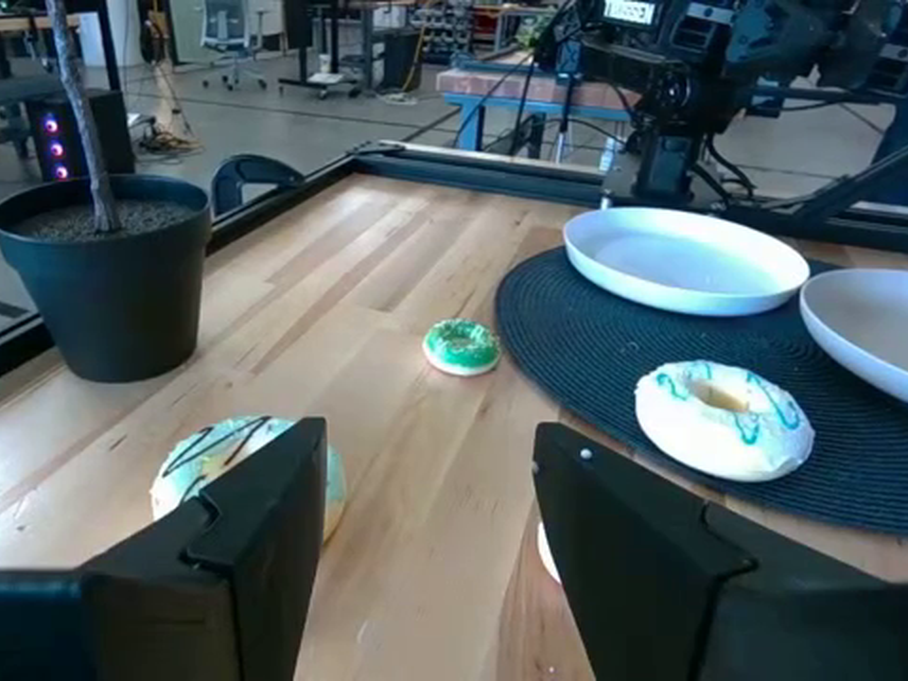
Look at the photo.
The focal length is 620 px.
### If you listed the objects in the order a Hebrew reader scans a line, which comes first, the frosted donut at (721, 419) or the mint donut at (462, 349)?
the frosted donut

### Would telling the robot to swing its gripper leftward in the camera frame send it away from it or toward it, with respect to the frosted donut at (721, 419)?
away from it

